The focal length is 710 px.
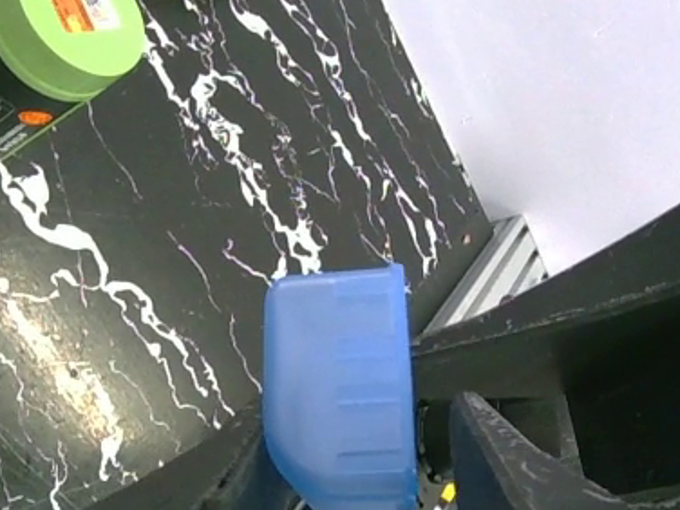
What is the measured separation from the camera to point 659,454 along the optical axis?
0.168m

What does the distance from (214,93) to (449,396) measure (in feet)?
1.062

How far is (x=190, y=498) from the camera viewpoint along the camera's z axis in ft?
0.277

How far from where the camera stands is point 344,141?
544 millimetres

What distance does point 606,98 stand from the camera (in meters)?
0.658

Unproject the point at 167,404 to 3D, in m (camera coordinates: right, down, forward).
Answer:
(-0.091, 0.079, 0.371)

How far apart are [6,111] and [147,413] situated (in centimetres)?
16.0

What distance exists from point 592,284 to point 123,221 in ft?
0.914

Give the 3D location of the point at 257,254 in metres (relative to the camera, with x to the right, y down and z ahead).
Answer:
(-0.051, 0.000, 0.448)

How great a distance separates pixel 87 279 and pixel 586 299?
0.266 metres

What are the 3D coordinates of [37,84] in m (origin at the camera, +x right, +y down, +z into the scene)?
(-0.109, -0.061, 0.265)

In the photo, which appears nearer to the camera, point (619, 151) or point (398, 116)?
point (398, 116)

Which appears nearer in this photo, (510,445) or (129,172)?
(510,445)

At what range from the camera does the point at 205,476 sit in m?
0.093

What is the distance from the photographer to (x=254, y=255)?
0.444m

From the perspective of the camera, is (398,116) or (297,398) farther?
(398,116)

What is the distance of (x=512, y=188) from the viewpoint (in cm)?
74.9

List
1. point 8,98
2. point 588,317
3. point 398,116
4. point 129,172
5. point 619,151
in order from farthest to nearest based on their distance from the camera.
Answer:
point 619,151
point 398,116
point 129,172
point 8,98
point 588,317

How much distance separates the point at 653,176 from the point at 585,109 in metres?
0.094

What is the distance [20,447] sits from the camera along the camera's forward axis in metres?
0.310

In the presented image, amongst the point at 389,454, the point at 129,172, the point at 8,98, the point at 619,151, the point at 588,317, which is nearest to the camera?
the point at 389,454

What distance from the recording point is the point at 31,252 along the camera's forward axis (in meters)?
0.337

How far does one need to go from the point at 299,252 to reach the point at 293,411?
373 mm
